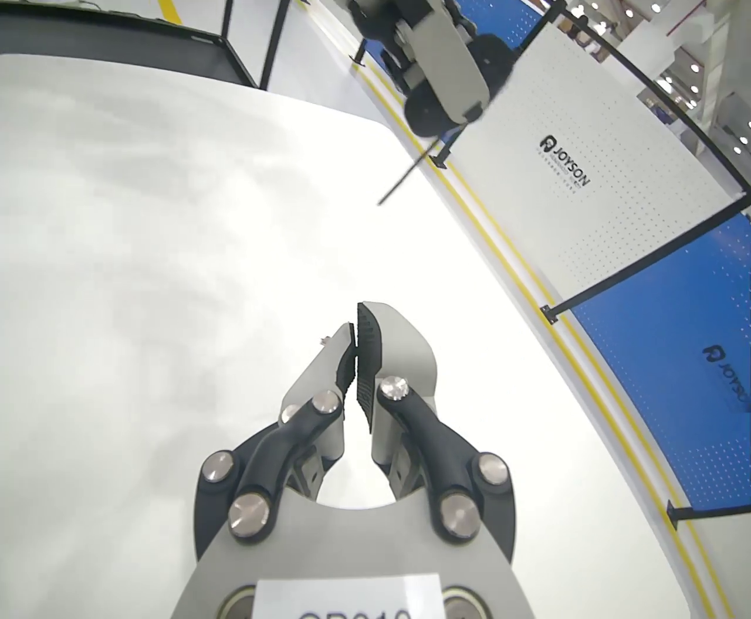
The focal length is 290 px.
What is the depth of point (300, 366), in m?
0.234
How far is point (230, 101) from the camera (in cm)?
37.2
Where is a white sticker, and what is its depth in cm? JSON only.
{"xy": [389, 596], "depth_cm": 4.7}
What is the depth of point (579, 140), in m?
1.079
